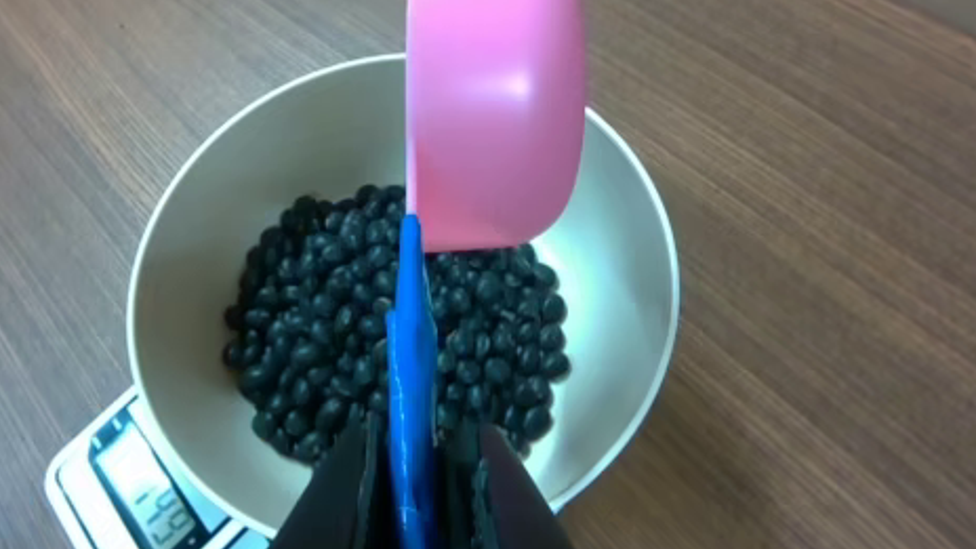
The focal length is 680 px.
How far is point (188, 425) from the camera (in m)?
0.202
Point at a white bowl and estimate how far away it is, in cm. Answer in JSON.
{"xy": [314, 144], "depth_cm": 26.5}
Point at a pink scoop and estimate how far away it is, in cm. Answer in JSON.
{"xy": [497, 53], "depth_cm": 12.8}
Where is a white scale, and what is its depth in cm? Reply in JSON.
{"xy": [154, 537], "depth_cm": 25.4}
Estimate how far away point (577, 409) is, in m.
0.233
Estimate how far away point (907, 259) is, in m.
0.296
